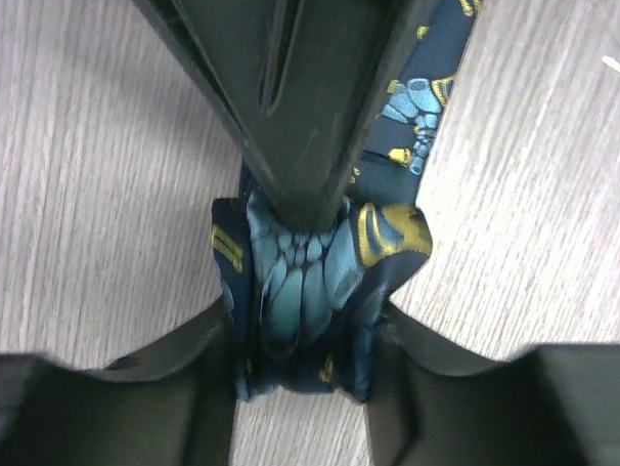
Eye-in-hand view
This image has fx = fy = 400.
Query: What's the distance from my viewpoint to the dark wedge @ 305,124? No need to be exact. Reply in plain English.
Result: About 9 cm.
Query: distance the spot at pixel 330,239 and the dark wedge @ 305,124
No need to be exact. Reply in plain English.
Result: That's roughly 3 cm.
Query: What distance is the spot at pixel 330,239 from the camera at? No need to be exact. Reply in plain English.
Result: It's about 10 cm away.
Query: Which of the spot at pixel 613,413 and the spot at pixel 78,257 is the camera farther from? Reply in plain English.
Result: The spot at pixel 78,257, I'd say.
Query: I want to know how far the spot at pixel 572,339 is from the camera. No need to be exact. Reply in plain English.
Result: Estimated at 16 cm.
